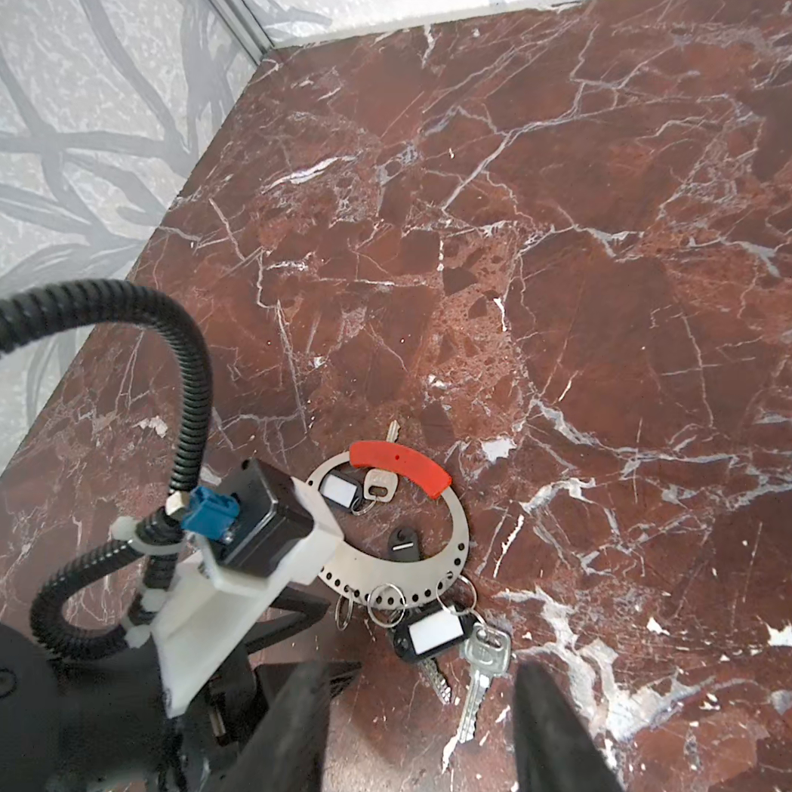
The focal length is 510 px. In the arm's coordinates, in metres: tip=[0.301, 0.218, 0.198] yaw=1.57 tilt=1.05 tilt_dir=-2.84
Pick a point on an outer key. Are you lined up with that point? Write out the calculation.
Outer key: pixel (489, 645)
Spot straight below the gripper: (593, 692)
Offset right in the image ≈ -0.050 m
Offset up in the image ≈ 0.022 m
Image right, in the arm's axes = (cos(yaw), sin(yaw)) = (cos(1.57), sin(1.57)) = (0.001, 1.000)
Image up, in the arm's axes = (-sin(yaw), cos(yaw)) = (-1.000, 0.001)
Move = offset right × image right + offset up × image up = -0.050 × (0.001, 1.000) + 0.022 × (-1.000, 0.001) = (-0.022, -0.050) m
New position = tip + move = (0.301, 0.218) + (-0.022, -0.050) = (0.279, 0.168) m
Distance to move = √((-0.022)² + (-0.050)²) = 0.055 m
Lined up (within 0.02 m)? 0.055 ≥ 0.02, so no
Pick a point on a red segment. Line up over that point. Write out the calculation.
Red segment: pixel (374, 453)
Spot straight below the gripper: (593, 692)
Offset right in the image ≈ -0.120 m
Offset up in the image ≈ 0.136 m
Image right, in the arm's axes = (cos(yaw), sin(yaw)) = (cos(1.57), sin(1.57)) = (0.001, 1.000)
Image up, in the arm's axes = (-sin(yaw), cos(yaw)) = (-1.000, 0.001)
Move = offset right × image right + offset up × image up = -0.120 × (0.001, 1.000) + 0.136 × (-1.000, 0.001) = (-0.136, -0.120) m
New position = tip + move = (0.301, 0.218) + (-0.136, -0.120) = (0.165, 0.098) m
Distance to move = √((-0.136)² + (-0.120)²) = 0.181 m
Already lined up (within 0.02 m)? 0.181 ≥ 0.02, so no
